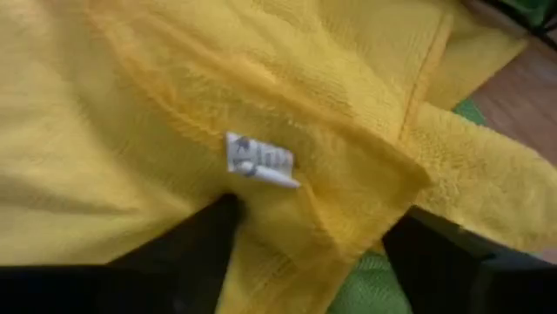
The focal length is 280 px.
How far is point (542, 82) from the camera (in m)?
0.12
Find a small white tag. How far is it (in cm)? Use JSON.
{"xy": [259, 160], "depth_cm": 9.2}
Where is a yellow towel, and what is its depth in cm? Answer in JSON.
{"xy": [316, 75], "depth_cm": 10.0}
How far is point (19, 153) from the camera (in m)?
0.10
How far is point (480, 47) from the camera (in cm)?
12.7
